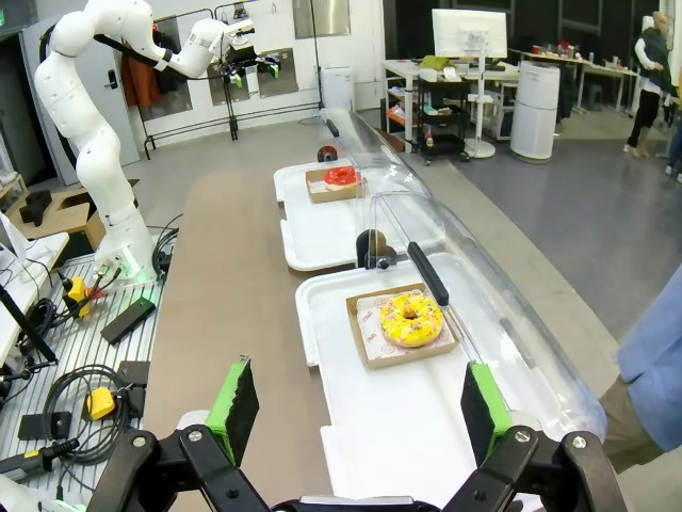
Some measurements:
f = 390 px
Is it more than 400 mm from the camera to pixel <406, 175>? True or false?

True

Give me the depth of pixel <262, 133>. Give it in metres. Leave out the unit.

3.816

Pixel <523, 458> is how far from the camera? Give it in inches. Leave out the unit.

3.5

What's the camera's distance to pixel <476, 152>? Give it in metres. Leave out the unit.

3.108

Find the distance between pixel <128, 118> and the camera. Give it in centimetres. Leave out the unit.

341.1

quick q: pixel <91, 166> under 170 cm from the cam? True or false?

True

